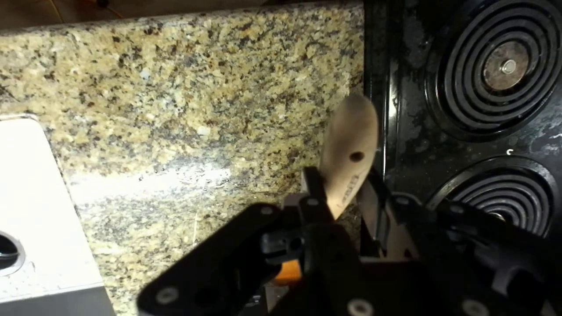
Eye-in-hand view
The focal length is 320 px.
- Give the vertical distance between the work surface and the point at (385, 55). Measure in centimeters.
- Around 4.6cm.
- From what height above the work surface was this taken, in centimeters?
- Around 40.2cm.
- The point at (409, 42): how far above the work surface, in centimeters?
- Around 5.3cm.
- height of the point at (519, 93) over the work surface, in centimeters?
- Around 6.4cm.
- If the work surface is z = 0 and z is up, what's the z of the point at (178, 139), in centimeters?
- Around 0.0cm.
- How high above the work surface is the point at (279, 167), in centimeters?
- Around 0.0cm.
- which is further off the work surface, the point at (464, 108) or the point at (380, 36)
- The point at (464, 108).
